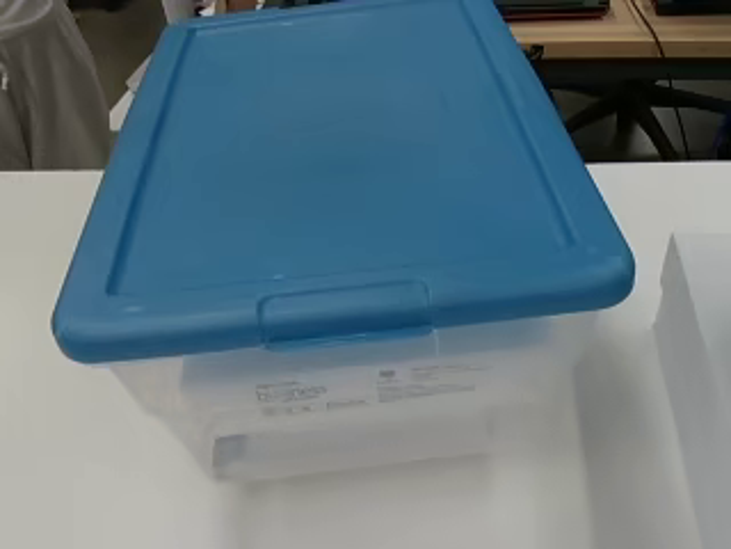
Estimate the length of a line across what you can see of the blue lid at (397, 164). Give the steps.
Physical size ~ 28.3 cm
Edge pixels: (99, 195), (571, 147)
Size in the image = sqrt((571 - 99)**2 + (195 - 147)**2) = 474 px
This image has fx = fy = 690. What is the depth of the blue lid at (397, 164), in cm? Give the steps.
Distance from the camera = focal length * physical size / size in the image = 690 * 28.3 / 474 = 41.2 cm
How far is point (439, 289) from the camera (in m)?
0.340
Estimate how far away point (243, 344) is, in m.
0.343
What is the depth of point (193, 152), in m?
0.452
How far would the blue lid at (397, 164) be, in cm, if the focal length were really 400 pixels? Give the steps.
Distance from the camera = focal length * physical size / size in the image = 400 * 28.3 / 474 = 23.9 cm
